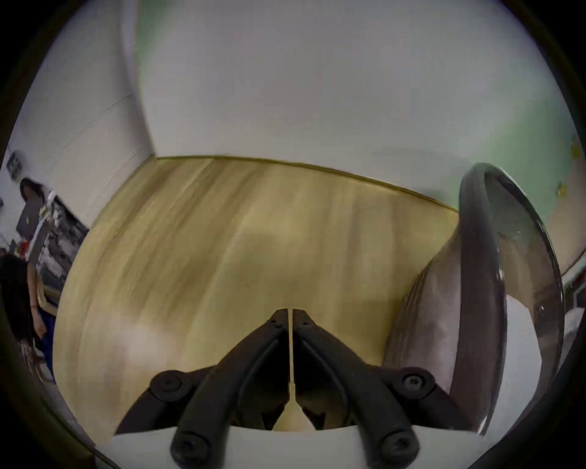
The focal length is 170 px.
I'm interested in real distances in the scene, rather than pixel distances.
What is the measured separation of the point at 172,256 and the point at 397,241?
307mm

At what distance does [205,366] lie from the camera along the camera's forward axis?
12.9cm

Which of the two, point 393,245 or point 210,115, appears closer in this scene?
point 393,245

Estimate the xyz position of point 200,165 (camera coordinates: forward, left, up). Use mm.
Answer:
(304, 188, 141)

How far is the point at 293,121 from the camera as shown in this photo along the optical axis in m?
0.237

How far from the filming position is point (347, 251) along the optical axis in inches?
8.09

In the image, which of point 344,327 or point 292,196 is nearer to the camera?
point 344,327

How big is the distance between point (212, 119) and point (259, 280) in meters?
0.294

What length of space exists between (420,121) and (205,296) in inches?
14.68

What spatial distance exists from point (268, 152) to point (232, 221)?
148mm

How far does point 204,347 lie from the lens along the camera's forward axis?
0.141 m

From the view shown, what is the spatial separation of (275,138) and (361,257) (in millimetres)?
231

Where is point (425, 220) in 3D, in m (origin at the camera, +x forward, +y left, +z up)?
(0.236, -0.222, 0.024)

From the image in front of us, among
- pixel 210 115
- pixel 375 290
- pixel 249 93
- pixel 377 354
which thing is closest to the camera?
pixel 377 354

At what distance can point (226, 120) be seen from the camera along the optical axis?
0.824 ft

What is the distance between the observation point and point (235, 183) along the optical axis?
0.270 metres

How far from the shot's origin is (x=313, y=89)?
19.0 centimetres

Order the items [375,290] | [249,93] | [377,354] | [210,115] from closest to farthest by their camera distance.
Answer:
[377,354], [375,290], [249,93], [210,115]

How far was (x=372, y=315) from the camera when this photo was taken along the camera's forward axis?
162mm

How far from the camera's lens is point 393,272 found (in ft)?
0.622

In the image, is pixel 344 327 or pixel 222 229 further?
pixel 222 229

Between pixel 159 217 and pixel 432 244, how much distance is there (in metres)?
0.439

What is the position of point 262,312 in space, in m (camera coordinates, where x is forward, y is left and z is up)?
(0.165, 0.032, -0.079)
